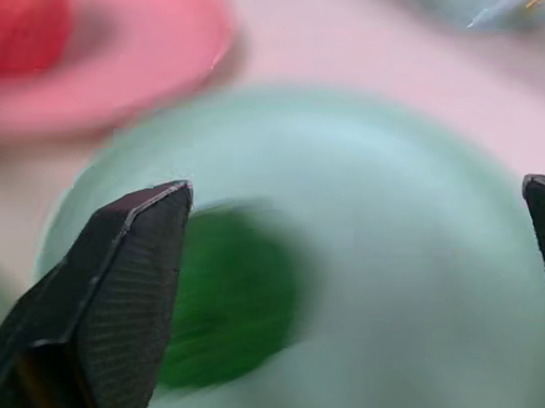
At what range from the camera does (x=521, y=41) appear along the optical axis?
399 millimetres

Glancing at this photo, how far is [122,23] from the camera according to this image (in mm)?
335

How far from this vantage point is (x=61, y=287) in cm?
6.5

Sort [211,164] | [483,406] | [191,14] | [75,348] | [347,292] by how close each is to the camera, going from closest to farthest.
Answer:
[75,348]
[483,406]
[347,292]
[211,164]
[191,14]

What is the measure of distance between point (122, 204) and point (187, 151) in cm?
16.5

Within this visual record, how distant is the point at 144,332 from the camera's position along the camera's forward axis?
0.08 metres

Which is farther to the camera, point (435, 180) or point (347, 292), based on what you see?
point (435, 180)

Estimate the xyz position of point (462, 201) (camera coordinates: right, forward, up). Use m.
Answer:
(0.094, 0.240, 0.001)

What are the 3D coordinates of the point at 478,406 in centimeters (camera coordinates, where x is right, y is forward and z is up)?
(7.0, 16.7, -6.9)

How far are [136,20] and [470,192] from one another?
24.8 centimetres

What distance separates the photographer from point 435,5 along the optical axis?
404mm

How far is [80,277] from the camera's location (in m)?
0.07

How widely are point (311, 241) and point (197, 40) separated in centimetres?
17.6

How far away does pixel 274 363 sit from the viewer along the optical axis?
17.7cm

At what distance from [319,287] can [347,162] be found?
81 millimetres

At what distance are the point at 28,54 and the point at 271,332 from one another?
0.19 metres

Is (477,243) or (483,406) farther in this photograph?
(477,243)

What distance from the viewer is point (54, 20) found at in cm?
25.6

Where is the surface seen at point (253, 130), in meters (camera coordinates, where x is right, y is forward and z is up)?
(-0.010, 0.264, 0.040)

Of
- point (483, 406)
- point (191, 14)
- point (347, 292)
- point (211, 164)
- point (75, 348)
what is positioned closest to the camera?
point (75, 348)

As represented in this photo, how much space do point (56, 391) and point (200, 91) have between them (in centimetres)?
24.0

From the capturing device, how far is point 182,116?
0.25m

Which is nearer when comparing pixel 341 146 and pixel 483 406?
pixel 483 406
